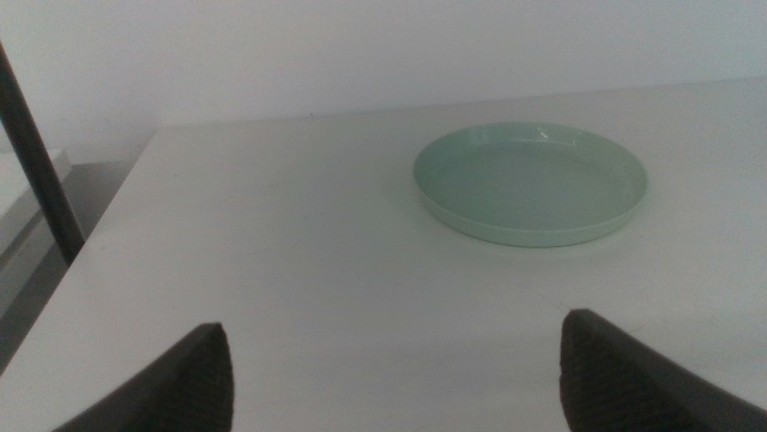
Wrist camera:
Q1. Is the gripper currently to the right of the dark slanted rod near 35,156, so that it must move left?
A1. yep

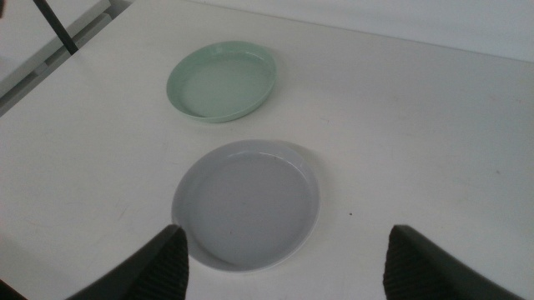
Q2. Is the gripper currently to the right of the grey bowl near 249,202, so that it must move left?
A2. yep

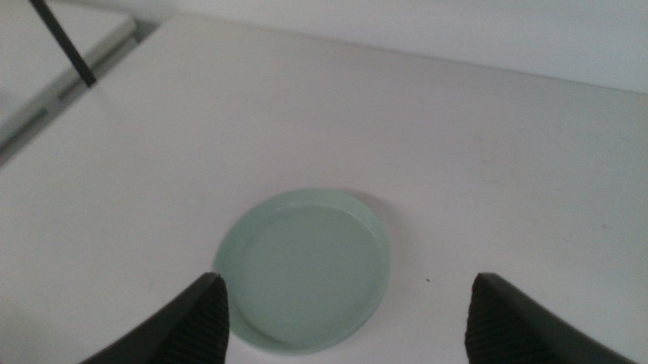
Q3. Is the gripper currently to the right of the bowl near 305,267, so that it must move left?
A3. yep

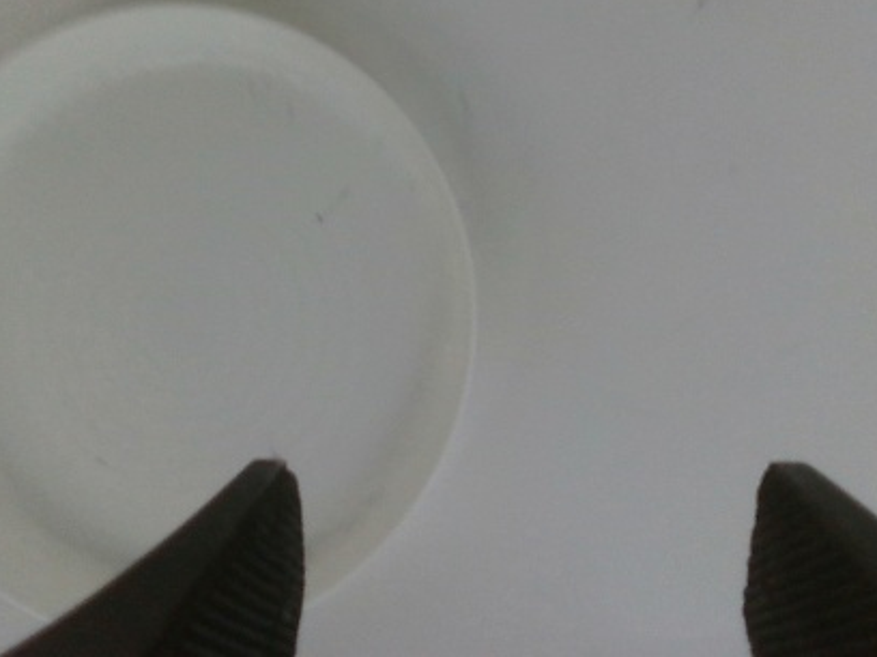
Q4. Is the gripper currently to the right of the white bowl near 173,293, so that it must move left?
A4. yep

